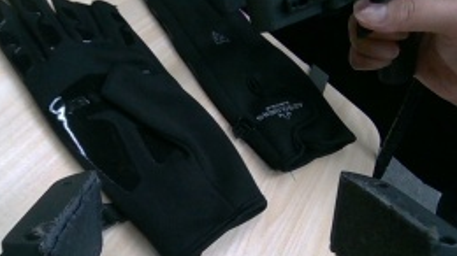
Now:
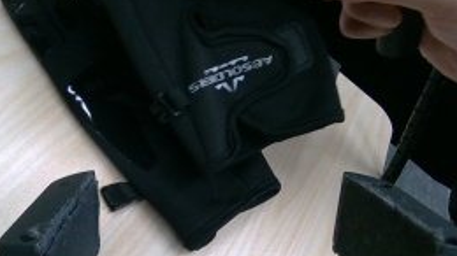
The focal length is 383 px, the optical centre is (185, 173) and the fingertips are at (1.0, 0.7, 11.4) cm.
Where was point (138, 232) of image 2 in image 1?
[121, 254]
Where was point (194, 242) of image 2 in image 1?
out of view
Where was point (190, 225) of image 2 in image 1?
[176, 245]
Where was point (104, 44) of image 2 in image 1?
[88, 61]
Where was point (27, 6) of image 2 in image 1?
[8, 22]
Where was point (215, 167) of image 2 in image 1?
[199, 188]
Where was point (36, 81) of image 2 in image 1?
[17, 100]
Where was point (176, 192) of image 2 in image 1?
[161, 211]
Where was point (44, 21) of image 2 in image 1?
[26, 38]
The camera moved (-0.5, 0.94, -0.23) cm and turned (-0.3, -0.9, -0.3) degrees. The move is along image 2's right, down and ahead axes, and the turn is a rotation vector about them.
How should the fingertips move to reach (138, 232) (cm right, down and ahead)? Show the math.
Match in image 1: (121, 254)
Lens distortion: small
Without the rotation = (121, 254) rotated by (0.3, 0.9, 0.3) degrees = (127, 251)
Shift in y = 251 - 232 = 19 px
Pixels from centre = 251 - 173 = 78 px
Depth = (focal length * move down - pixels from centre * move ahead) / shift = (383 * 0.94 - 78 * (-0.23)) / 19 = (360.02 - (-17.94)) / 19 = 377.96 / 19 = 19.9 cm
Right of the camera = (x - centre x) * depth / focal length = (138 - 185) * 19.9 / 383 = -2.4 cm
Down from the camera = (y - centre y) * depth / focal length = (232 - 173) * 19.9 / 383 = 3.1 cm
Offset = (right, down, depth) - fingertips = (-2.4, 3.1, 19.9) - (1.0, 0.7, 11.4) = (-3.4, 2.4, 8.5) cm
Between the fingers? no
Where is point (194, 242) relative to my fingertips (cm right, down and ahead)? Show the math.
Match in image 1: out of view, so can't triangulate
Depth: about 19.4 cm
Right of the camera = (x - centre x) * depth / focal length = (194 - 185) * 19.4 / 383 = 0.5 cm
Down from the camera = (y - centre y) * depth / focal length = (242 - 173) * 19.4 / 383 = 3.5 cm
Offset = (right, down, depth) - fingertips = (0.5, 3.5, 19.4) - (1.0, 0.7, 11.4) = (-0.5, 2.8, 8.0) cm
Between the fingers? no
